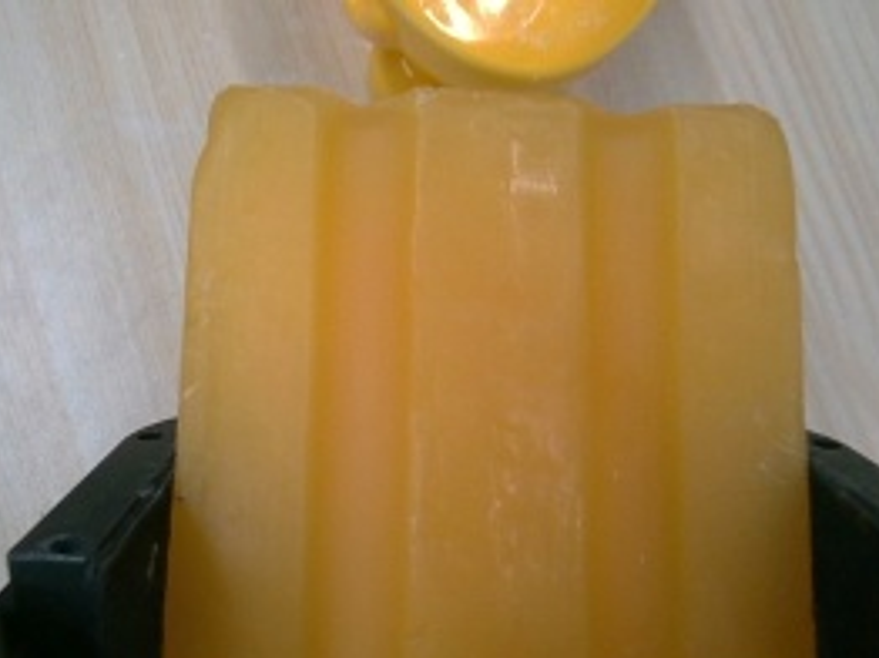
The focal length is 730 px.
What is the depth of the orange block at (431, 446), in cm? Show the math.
Actual size ≈ 6.7 cm
Opposite edges: (179, 446), (806, 446)
Size in the image = 806 − 179 = 627 px
Distance = focal length × actual size / size in the image = 730 × 6.7 / 627 = 7.8 cm
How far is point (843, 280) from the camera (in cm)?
19.4
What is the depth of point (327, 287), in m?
0.078
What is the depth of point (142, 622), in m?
0.071
